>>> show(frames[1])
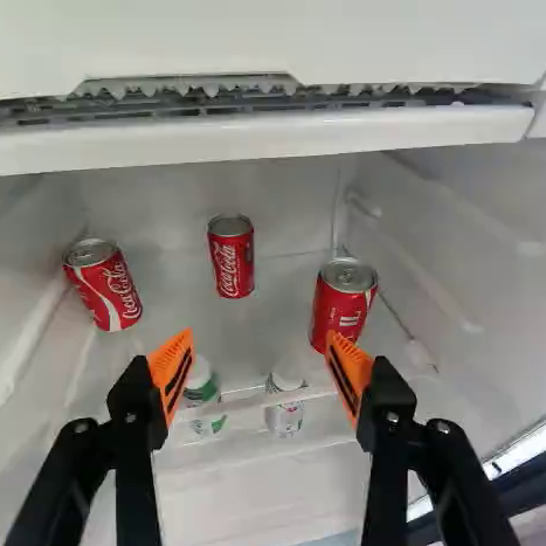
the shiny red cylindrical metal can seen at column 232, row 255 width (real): 5.4 centimetres
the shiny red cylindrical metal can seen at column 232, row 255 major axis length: 11.0 centimetres
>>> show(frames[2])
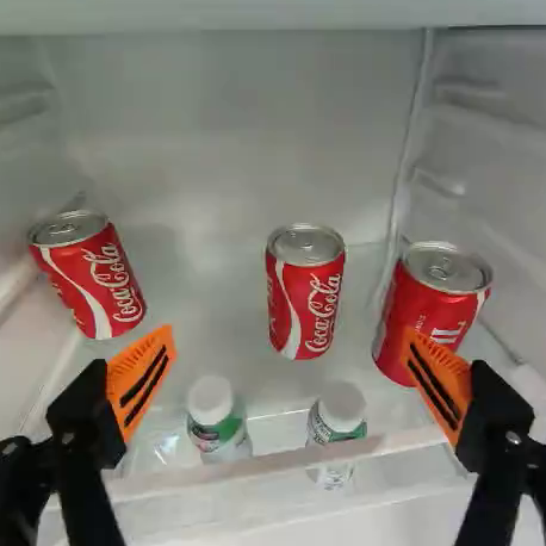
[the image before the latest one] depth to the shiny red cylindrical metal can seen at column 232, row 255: 34.2 centimetres
